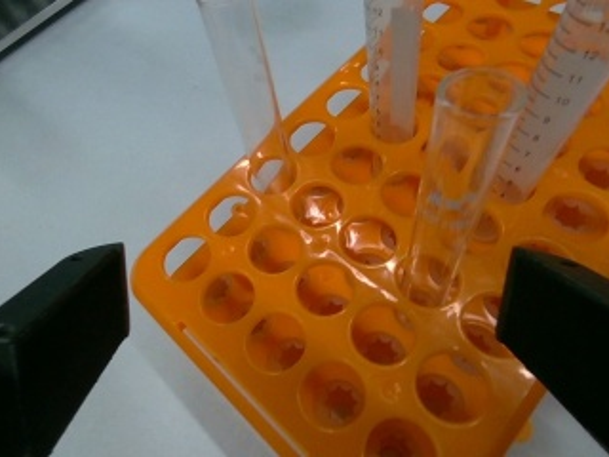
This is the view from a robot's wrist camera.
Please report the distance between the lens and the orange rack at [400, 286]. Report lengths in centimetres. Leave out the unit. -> 13.0
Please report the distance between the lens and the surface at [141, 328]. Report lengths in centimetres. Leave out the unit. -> 18.3
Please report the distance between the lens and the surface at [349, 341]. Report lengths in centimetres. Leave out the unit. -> 12.3
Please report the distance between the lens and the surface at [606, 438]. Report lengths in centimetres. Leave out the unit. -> 7.0
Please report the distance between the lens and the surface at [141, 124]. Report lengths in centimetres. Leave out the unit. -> 24.9
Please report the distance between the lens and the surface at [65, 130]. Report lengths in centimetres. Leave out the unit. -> 25.6
